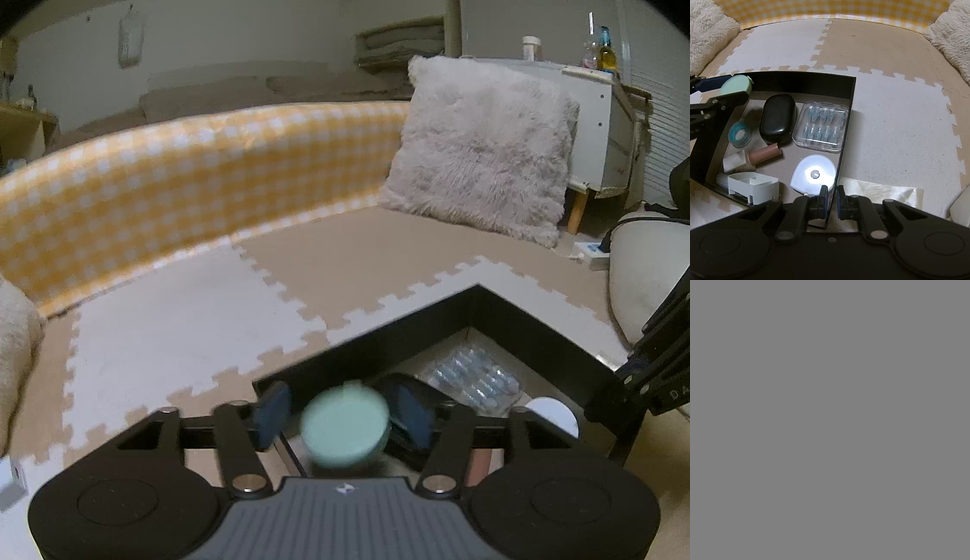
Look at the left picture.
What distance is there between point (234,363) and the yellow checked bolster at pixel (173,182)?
29.7 cm
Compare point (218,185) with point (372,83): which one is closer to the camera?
Point (218,185)
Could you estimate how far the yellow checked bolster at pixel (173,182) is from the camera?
38.8 cm
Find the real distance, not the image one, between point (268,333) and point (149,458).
26.1 cm
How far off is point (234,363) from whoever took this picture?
28.5 cm
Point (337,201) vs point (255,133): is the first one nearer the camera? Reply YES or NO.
NO
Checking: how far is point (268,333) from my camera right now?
32.1 cm
